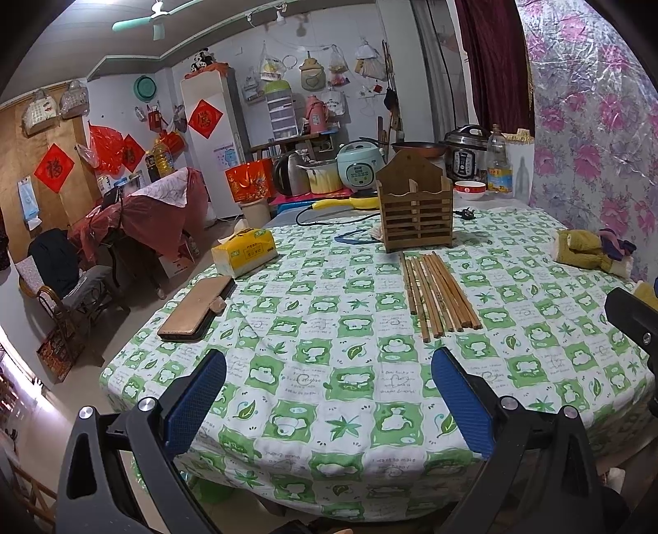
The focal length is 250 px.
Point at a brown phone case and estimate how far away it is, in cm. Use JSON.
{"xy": [188, 323], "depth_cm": 33.7}
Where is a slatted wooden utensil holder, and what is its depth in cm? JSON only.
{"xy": [414, 192], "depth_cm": 43.2}
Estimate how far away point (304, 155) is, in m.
2.02
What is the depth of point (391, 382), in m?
0.23
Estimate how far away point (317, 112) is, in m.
1.87
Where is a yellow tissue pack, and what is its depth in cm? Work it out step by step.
Location: (243, 253)
Edges: (235, 233), (252, 269)
Span in pixels = sqrt((252 - 235)^2 + (269 - 233)^2) = 40 px
Actual span ≈ 8.3 cm
Depth = focal length * actual span / span in pixels = 250 * 8.3 / 40 = 51.9 cm
